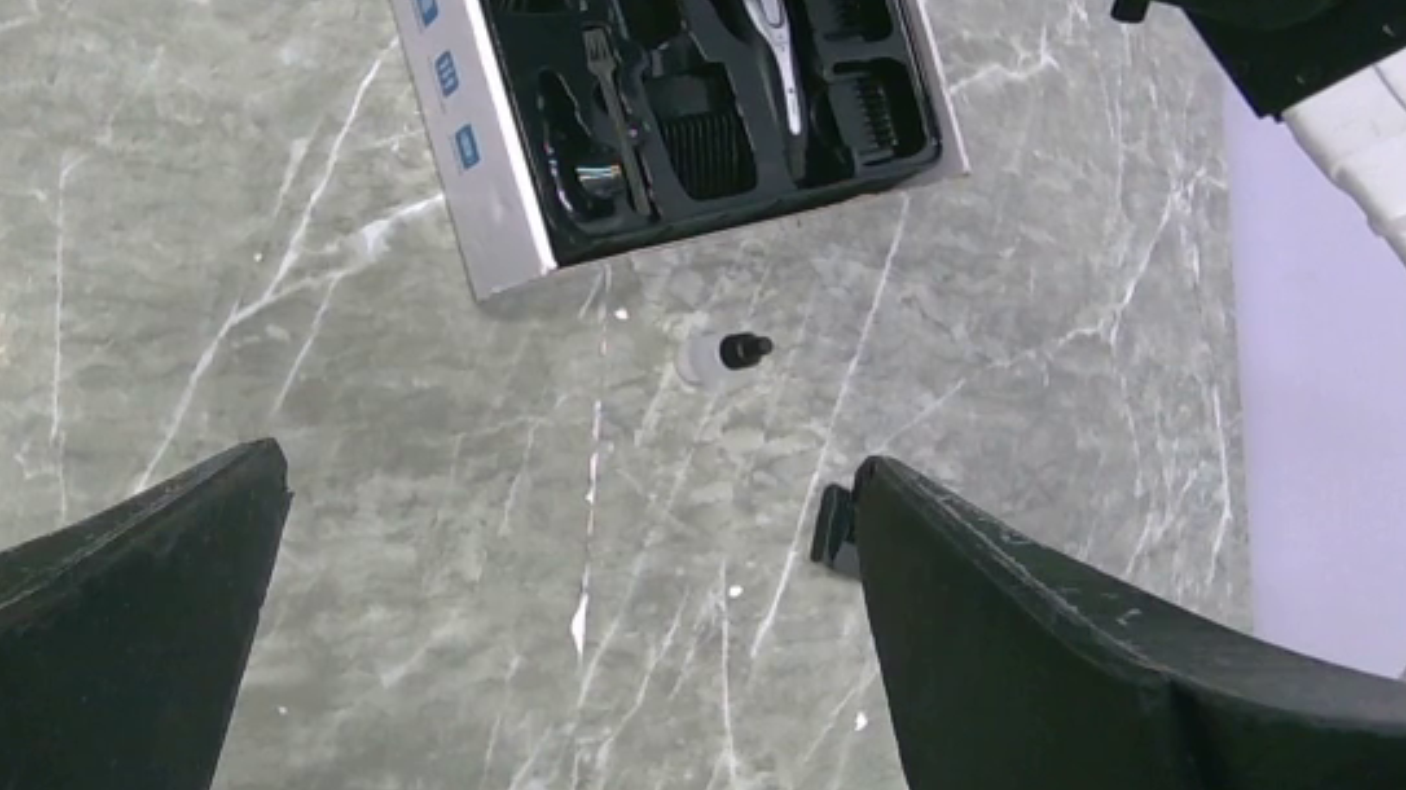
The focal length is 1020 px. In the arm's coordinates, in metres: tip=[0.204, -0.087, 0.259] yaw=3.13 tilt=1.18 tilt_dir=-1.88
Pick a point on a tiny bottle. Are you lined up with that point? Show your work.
Tiny bottle: pixel (710, 358)
Spot straight below the gripper: (178, 517)
Error right in the image ~ 0.236 m
Error up in the image ~ 0.083 m
Image right, in the arm's axes = (cos(yaw), sin(yaw)) = (cos(3.13), sin(3.13)) = (-1.000, 0.012)
Image up, in the arm's axes = (-sin(yaw), cos(yaw)) = (-0.012, -1.000)
Move = error right * image right + error up * image up = 0.236 * (-1.000, 0.012) + 0.083 * (-0.012, -1.000) = (-0.237, -0.080) m
Goal = tip + move = (0.204, -0.087) + (-0.237, -0.080) = (-0.033, -0.167) m
Distance to move = sqrt((-0.237)**2 + (-0.080)**2) = 0.250 m
Lined up (within 0.02 m)? 0.250 >= 0.02, so no
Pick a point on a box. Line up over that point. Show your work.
Box: pixel (734, 117)
Spot straight below the gripper: (178, 517)
Error right in the image ~ 0.211 m
Error up in the image ~ 0.183 m
Image right, in the arm's axes = (cos(yaw), sin(yaw)) = (cos(3.13), sin(3.13)) = (-1.000, 0.012)
Image up, in the arm's axes = (-sin(yaw), cos(yaw)) = (-0.012, -1.000)
Move = error right * image right + error up * image up = 0.211 * (-1.000, 0.012) + 0.183 * (-0.012, -1.000) = (-0.213, -0.180) m
Goal = tip + move = (0.204, -0.087) + (-0.213, -0.180) = (-0.009, -0.267) m
Distance to move = sqrt((-0.213)**2 + (-0.180)**2) = 0.279 m
Lined up to begin with (within 0.02 m)? 0.279 >= 0.02, so no
